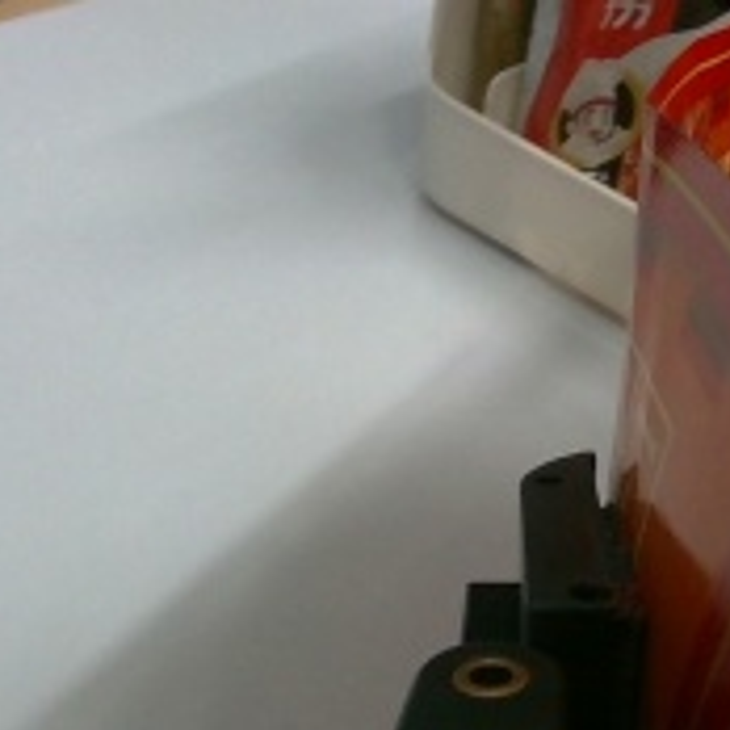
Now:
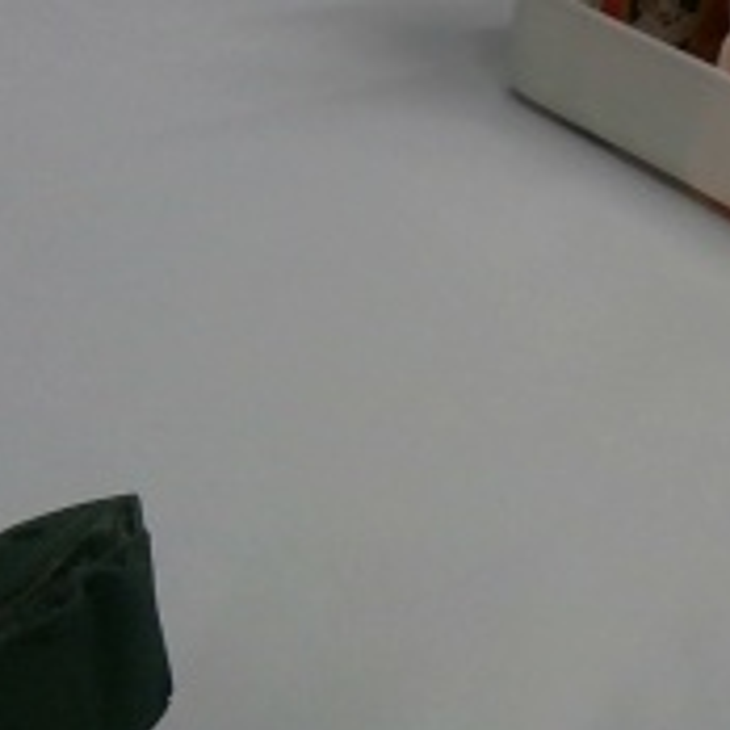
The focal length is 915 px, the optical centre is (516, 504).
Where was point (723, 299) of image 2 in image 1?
hidden
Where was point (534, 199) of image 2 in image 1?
[463, 370]
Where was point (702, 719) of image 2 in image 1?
out of view
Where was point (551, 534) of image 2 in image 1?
out of view
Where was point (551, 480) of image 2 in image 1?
out of view
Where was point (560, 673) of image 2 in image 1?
out of view
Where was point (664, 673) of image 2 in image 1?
out of view
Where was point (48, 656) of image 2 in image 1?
on the gripper
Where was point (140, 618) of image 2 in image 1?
on the gripper
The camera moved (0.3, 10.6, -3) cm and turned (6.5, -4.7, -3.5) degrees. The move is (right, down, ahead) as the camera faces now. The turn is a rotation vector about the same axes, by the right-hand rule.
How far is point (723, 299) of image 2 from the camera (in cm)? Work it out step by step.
Match in image 1: hidden, so can't triangulate
Estimated depth ≈ 33.1 cm
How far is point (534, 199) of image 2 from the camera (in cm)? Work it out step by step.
Match in image 1: (463, 370)
Lens distortion: small
Corrected for the turn = (463, 370) rotated by (-6.5, 4.7, 3.5) degrees = (543, 474)
Disparity in y = 474 - 199 = 275 px
Pixels from centre = 474 - 504 = -30 px
Depth = (focal length · move down - pixels from centre · move ahead) / disparity = (915 · 10.6 - (-30) · (-3)) / 275 = (9699 - 90) / 275 = 9609 / 275 = 34.9 cm
